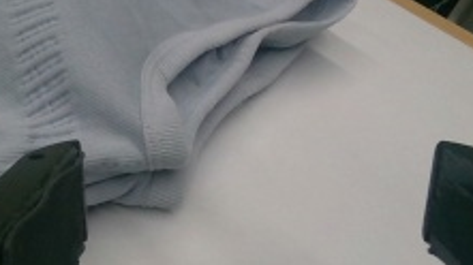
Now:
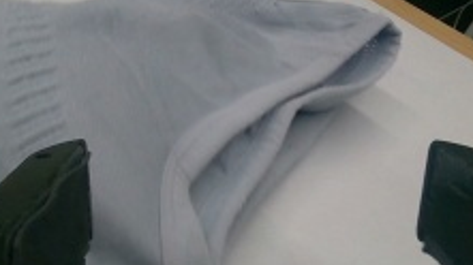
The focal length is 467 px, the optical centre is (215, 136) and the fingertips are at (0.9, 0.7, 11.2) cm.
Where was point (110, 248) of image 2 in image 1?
[97, 115]
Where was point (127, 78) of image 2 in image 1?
out of view
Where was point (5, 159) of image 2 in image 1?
[6, 42]
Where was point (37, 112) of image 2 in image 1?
[34, 6]
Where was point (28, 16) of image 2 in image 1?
out of view
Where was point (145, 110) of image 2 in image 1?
[127, 18]
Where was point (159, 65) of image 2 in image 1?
out of view
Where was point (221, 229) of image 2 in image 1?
[194, 121]
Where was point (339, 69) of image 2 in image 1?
[303, 9]
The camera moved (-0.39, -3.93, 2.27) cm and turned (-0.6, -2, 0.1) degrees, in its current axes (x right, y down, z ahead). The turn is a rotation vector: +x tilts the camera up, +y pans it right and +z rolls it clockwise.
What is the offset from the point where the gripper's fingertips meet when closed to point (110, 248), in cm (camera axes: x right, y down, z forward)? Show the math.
Same point in image 1: (97, 115)
Lens distortion: small
Without the rotation = (97, 115) rotated by (0.6, 2, -0.1) degrees = (114, 110)
Parallax in y = 110 - 248 = -138 px
Pixels from centre = 110 - 136 = -26 px
Depth = (focal length * move down - pixels from centre * move ahead) / parallax = (467 * (-3.93) - (-26) * 2.27) / (-138) = (-1835.31 - (-59.02)) / (-138) = -1776.29 / (-138) = 12.9 cm
Right of the camera = (x - centre x) * depth / focal length = (110 - 215) * 12.9 / 467 = -2.9 cm
Down from the camera = (y - centre y) * depth / focal length = (248 - 136) * 12.9 / 467 = 3.1 cm
From the fingertips = (right, down, depth) - fingertips = (-2.9, 3.1, 12.9) - (0.9, 0.7, 11.2) = (-3.8, 2.4, 1.7) cm
Between the fingers? no
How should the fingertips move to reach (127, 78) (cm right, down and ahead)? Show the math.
Same point in image 1: out of view, so can't triangulate
Estimated depth ≈ 16.3 cm
Right of the camera = (x - centre x) * depth / focal length = (127 - 215) * 16.3 / 467 = -3.1 cm
Down from the camera = (y - centre y) * depth / focal length = (78 - 136) * 16.3 / 467 = -2.0 cm
From the fingertips = (right, down, depth) - fingertips = (-3.1, -2.0, 16.3) - (0.9, 0.7, 11.2) = (-4.0, -2.7, 5.1) cm
Between the fingers? no
